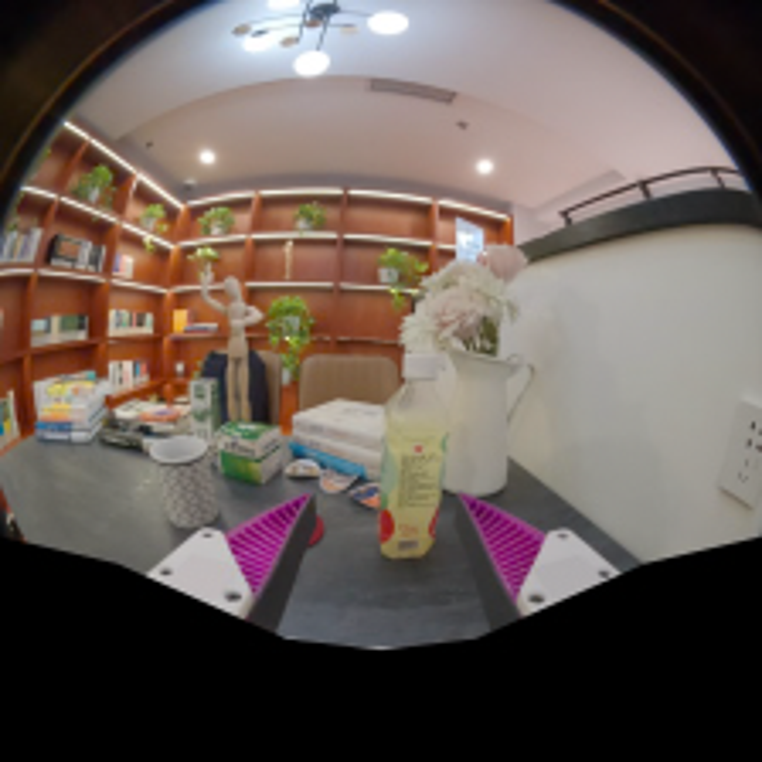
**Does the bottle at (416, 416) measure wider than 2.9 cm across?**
Yes.

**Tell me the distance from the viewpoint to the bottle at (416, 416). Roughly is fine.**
25 cm.

